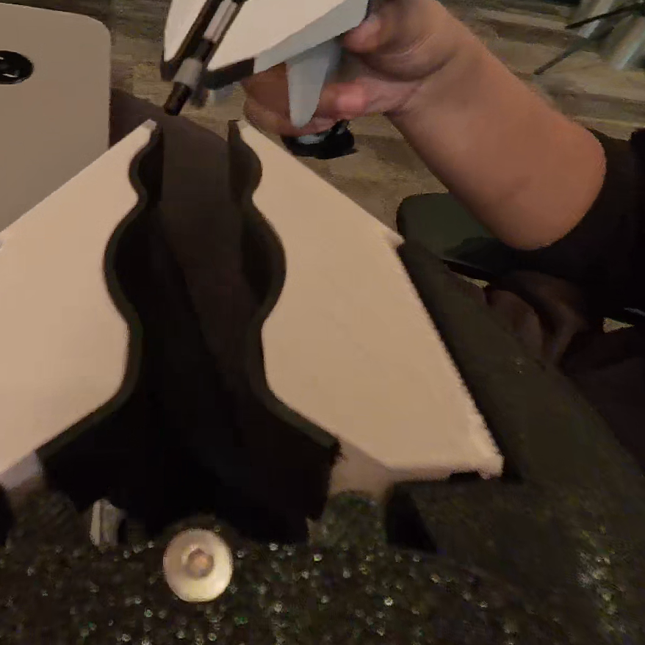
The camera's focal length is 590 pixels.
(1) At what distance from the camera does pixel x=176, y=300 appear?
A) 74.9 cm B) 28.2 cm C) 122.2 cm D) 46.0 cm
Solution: B
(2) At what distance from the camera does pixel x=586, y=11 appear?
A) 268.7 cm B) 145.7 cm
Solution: A
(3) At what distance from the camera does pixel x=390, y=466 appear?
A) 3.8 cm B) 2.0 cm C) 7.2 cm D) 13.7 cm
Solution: C
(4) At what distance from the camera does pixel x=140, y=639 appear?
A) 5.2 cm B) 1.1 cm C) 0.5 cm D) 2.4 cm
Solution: A
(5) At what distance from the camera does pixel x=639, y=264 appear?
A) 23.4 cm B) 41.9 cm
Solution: B
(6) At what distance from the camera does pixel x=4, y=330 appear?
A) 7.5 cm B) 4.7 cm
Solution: A
